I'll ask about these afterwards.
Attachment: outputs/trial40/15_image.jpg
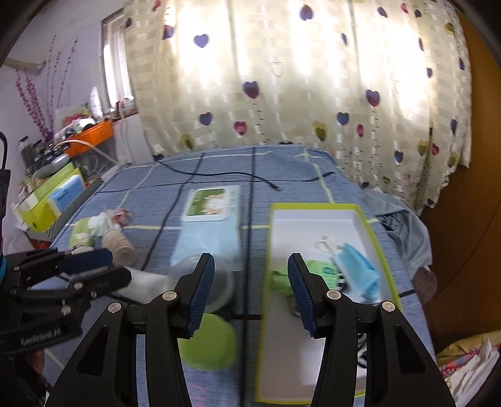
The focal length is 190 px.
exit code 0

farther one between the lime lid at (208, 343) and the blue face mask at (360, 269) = blue face mask
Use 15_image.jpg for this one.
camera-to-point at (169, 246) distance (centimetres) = 30
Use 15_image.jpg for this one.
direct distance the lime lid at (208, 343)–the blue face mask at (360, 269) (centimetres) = 17
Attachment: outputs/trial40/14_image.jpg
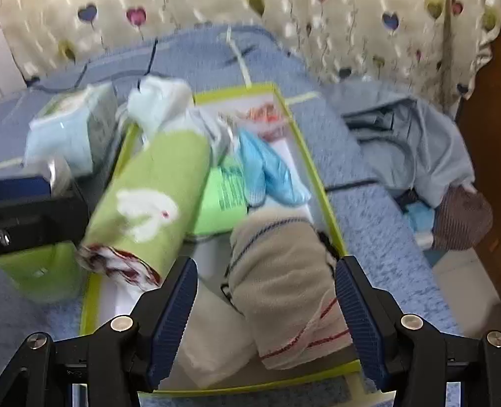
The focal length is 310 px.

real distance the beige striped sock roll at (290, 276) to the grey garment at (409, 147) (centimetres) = 60
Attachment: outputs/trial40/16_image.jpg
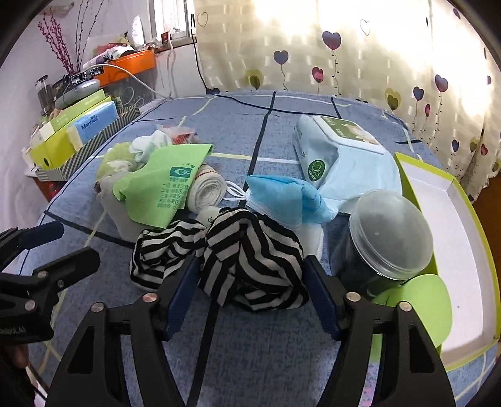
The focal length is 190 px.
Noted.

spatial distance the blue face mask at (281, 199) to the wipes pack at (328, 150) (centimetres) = 8
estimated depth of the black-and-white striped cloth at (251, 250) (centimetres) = 11
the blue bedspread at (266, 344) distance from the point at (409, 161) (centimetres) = 30
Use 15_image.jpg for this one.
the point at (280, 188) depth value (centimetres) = 42
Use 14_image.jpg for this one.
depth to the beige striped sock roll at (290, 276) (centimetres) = 13
